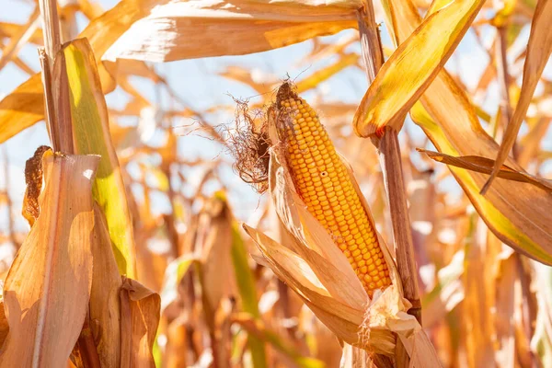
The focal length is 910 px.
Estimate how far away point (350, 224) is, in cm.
75.7
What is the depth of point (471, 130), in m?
0.841
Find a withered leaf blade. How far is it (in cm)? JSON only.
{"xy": [100, 145], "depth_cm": 83.7}
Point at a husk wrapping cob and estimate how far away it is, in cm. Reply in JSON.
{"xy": [328, 239], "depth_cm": 75.0}
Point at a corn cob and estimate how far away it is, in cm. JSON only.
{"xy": [328, 189], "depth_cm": 74.6}
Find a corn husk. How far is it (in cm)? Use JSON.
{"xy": [335, 276], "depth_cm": 74.3}
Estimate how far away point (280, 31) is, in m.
0.840
